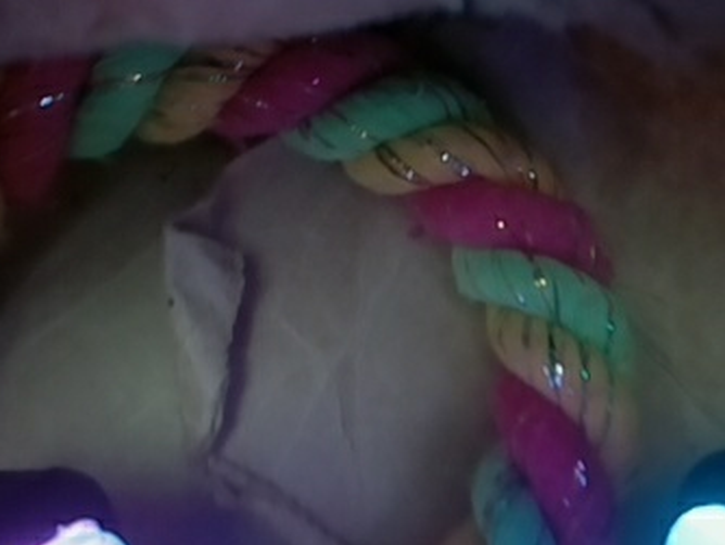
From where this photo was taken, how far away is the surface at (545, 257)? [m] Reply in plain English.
I'd estimate 0.085 m.
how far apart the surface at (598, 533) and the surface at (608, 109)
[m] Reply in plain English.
Approximately 0.055 m.
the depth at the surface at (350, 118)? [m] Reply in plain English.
Approximately 0.089 m.
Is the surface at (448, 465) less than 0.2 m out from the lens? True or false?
true
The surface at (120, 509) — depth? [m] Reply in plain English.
Approximately 0.089 m.
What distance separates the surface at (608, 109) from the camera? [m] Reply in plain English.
The depth is 0.096 m.
